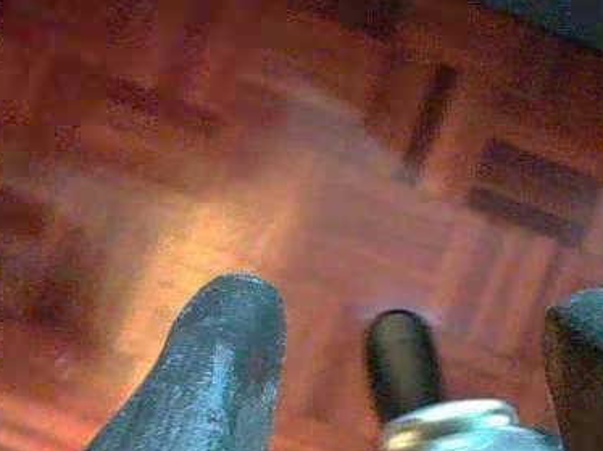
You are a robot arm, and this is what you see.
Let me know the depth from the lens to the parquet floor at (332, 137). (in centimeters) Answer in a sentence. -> From the viewpoint of this photo, the parquet floor at (332, 137) is 68.4 cm away.
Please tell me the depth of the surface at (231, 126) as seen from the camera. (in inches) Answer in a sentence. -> The depth of the surface at (231, 126) is 27.2 in.
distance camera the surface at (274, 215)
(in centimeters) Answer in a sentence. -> The camera is separated from the surface at (274, 215) by 67.9 cm.
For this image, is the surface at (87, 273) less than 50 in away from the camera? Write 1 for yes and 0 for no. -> 1
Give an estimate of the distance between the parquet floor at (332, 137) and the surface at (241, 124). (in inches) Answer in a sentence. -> In the real scene, the parquet floor at (332, 137) and the surface at (241, 124) are separated by 3.8 in, point to point.
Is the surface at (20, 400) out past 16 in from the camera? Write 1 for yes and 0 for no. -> 1
